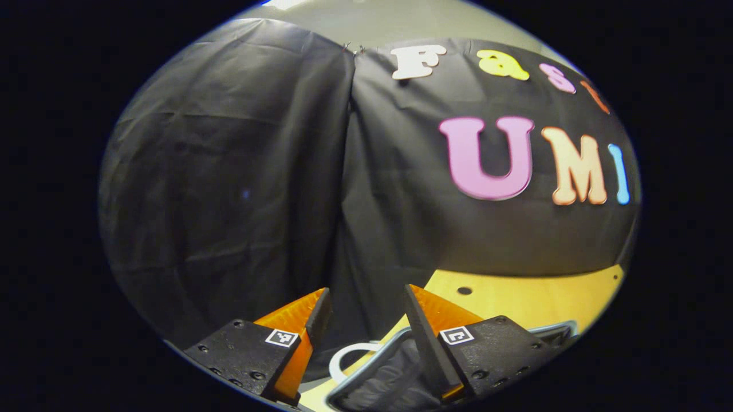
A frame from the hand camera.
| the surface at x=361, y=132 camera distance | 641 mm |
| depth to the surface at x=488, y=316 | 345 mm |
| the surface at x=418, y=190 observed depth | 542 mm |
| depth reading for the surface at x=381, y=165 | 610 mm |
